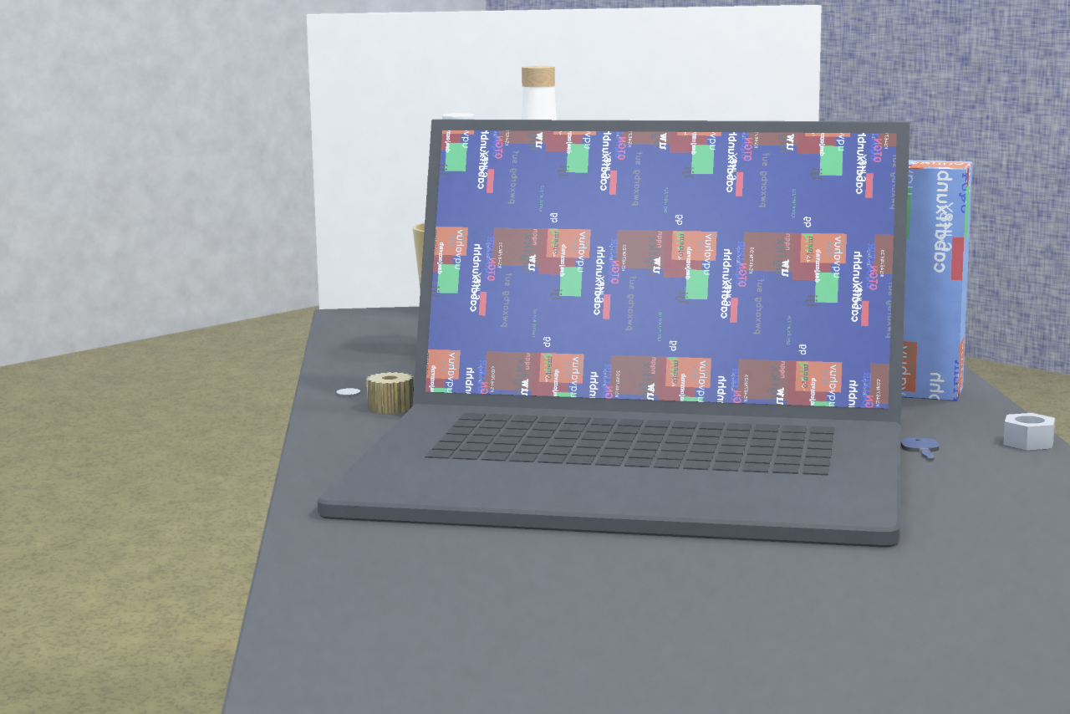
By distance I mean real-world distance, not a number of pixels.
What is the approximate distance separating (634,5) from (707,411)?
4.460m

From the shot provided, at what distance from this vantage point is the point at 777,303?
127.2 cm

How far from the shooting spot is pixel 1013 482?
1145mm

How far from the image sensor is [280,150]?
5549 mm

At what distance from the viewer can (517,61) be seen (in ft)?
6.419

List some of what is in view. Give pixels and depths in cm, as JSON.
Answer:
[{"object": "key", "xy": [920, 446], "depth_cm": 121.7}, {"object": "nut", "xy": [1029, 431], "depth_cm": 121.1}]

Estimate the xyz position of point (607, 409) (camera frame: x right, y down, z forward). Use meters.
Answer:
(0.052, 0.038, 1.285)

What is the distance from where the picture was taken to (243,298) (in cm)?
553.8

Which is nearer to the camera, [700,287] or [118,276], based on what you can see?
[700,287]

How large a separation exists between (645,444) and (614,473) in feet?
0.218

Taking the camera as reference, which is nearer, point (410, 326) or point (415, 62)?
point (410, 326)

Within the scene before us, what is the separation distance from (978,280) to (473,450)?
3.891 m

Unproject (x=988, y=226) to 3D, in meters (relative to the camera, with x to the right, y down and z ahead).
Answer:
(1.224, -0.351, 4.813)

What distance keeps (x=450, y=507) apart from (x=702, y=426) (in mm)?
236

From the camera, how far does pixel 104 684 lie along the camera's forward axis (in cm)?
284.6

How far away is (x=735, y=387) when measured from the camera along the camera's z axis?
49.98 inches

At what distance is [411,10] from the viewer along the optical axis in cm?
583.2

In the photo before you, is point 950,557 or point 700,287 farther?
point 700,287
